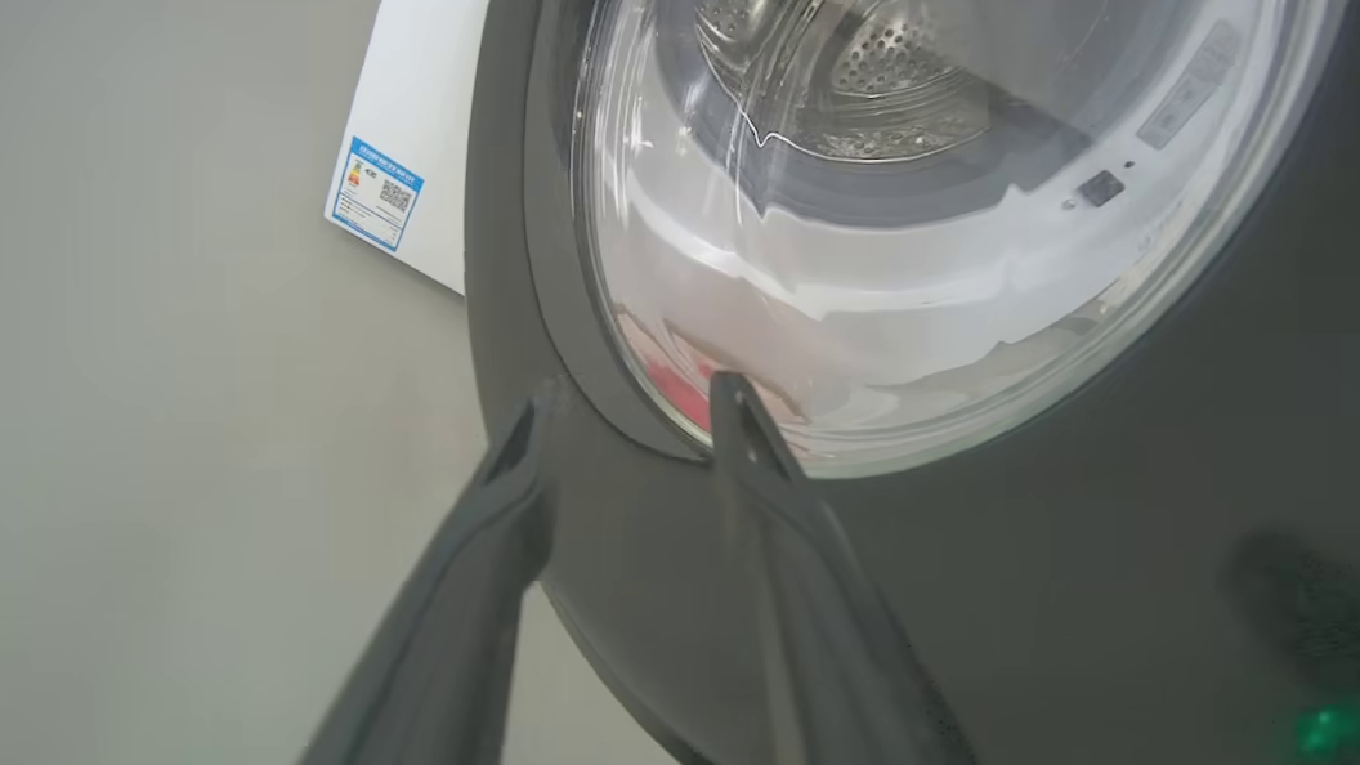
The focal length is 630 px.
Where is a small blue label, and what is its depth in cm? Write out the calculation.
Position in the image: (376, 192)
Edge pixels: (340, 180), (413, 212)
Size in pixels = sqrt((413 - 340)^2 + (212 - 180)^2) = 80 px
Actual size: about 8.2 cm
Distance from the camera = focal length * actual size / size in pixels = 630 * 8.2 / 80 = 64.6 cm
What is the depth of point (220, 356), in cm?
56.5
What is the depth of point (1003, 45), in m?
0.438
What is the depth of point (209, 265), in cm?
59.9
